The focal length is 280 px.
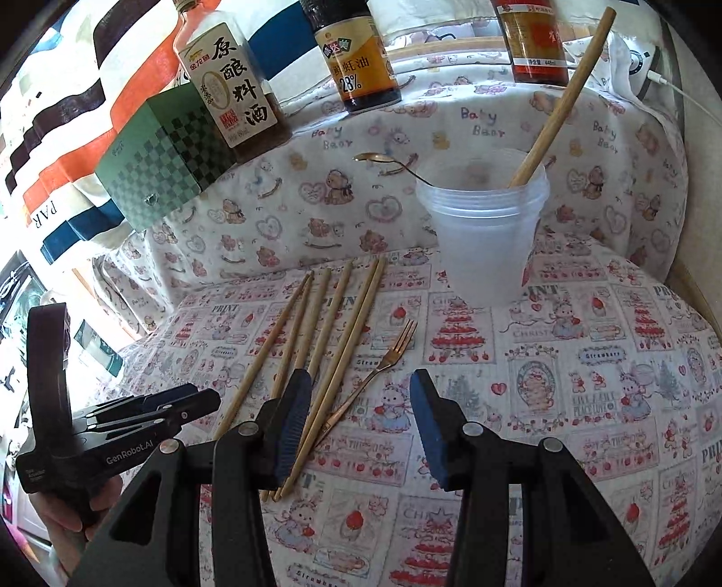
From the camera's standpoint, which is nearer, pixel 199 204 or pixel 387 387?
pixel 387 387

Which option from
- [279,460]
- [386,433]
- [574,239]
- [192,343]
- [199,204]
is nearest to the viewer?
[279,460]

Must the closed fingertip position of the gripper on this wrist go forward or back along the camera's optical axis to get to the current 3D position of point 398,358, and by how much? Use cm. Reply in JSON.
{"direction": "forward", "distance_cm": 7.2}

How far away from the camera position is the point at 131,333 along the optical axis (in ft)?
1.77

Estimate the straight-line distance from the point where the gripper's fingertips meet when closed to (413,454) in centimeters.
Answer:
6.6

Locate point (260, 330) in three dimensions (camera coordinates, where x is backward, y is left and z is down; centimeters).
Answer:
(-28.0, 10.7, 2.7)

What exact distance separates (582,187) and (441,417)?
0.863ft

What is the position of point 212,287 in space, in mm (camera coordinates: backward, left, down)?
(-384, 230, -27)

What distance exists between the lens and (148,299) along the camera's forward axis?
0.47 metres

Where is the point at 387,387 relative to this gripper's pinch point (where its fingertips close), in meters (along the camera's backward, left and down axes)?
(-0.060, -0.017, 0.022)

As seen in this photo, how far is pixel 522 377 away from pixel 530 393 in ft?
0.04

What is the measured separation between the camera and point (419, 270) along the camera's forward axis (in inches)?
10.34

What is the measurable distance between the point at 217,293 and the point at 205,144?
8.52 inches

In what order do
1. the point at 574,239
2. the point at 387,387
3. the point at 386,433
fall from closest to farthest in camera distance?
the point at 386,433 → the point at 387,387 → the point at 574,239

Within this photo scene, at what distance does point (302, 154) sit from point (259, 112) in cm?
7.0

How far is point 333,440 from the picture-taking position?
172mm

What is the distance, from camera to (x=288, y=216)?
27.9 centimetres

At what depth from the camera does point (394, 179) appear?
0.762 feet

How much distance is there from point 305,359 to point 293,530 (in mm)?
140

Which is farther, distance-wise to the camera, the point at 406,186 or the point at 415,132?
the point at 406,186

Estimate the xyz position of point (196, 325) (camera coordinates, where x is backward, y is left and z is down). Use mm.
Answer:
(-333, 227, 28)

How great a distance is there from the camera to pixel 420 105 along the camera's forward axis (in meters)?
0.18

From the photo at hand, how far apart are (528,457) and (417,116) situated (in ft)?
0.77

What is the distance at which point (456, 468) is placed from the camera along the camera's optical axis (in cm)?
6.5

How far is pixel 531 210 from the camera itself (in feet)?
0.45

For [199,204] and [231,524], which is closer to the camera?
[231,524]

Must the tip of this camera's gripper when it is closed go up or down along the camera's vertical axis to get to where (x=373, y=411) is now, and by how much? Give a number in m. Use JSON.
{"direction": "down", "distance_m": 0.036}
